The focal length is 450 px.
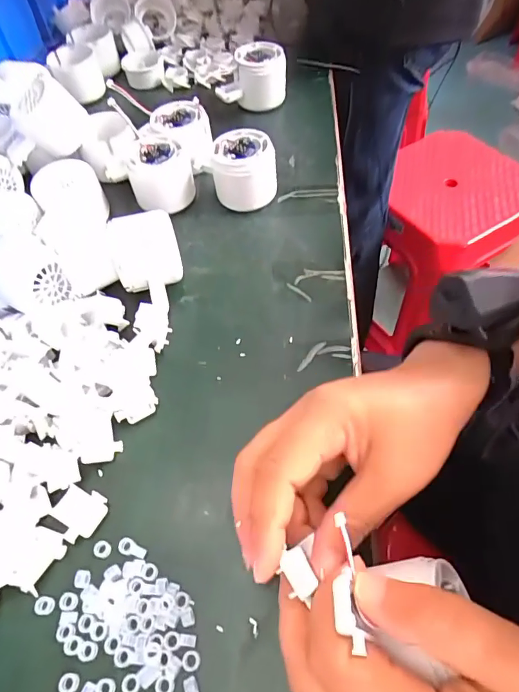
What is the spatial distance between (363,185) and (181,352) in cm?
57.7

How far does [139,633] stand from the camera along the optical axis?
239 mm

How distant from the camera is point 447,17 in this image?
555 mm

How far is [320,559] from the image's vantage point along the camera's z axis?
20.8 cm

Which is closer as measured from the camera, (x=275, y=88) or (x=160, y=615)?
(x=160, y=615)

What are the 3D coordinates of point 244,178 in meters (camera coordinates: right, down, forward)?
(-0.013, -0.146, 0.393)

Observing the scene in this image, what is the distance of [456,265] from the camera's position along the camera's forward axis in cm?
85.4

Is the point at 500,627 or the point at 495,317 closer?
the point at 500,627

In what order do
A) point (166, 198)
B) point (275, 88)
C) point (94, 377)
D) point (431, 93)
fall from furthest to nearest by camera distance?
point (431, 93), point (275, 88), point (166, 198), point (94, 377)

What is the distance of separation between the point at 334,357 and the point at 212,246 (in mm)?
161

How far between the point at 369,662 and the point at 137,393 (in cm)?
21.3

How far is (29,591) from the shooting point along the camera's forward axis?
10.06 inches

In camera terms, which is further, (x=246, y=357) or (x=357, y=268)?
(x=357, y=268)

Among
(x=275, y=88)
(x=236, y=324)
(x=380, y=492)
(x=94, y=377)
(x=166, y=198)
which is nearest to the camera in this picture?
(x=380, y=492)

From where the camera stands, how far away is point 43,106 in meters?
0.409

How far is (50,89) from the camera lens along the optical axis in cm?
40.6

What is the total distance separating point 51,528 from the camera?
0.882 ft

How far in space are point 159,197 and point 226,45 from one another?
32.4 cm

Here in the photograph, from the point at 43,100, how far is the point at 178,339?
261 millimetres

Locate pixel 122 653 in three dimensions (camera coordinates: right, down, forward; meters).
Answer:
(-0.072, 0.161, 0.236)

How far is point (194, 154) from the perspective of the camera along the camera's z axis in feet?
1.394

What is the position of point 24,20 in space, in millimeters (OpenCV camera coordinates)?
(-297, -410, 565)

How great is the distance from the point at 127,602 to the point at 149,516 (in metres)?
0.048
